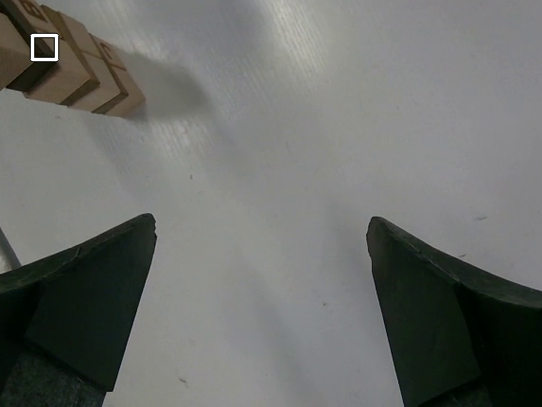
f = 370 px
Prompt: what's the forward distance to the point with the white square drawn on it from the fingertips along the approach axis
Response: around 10.6 cm

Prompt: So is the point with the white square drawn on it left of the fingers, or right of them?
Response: left

